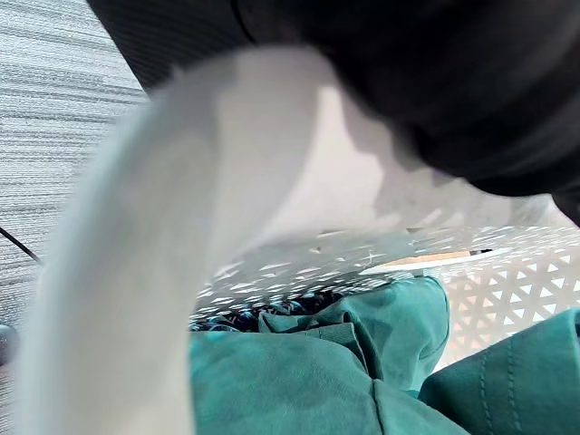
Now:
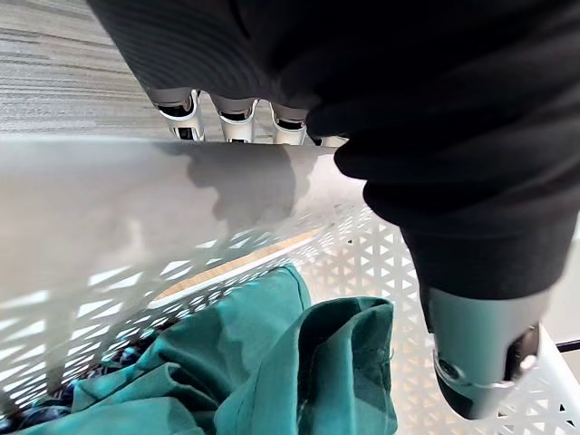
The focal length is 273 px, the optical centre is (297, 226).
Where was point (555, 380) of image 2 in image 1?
out of view
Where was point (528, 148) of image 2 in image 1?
on the gripper
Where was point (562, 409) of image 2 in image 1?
out of view
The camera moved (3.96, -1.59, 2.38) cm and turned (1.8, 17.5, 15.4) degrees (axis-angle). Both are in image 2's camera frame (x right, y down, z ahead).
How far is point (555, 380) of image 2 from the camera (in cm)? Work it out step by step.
Same point in image 1: out of view, so can't triangulate
Estimated depth ≈ 15.9 cm
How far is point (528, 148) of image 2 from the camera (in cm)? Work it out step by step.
Same point in image 1: it moves with the camera, so can't triangulate
Estimated depth ≈ 4.2 cm
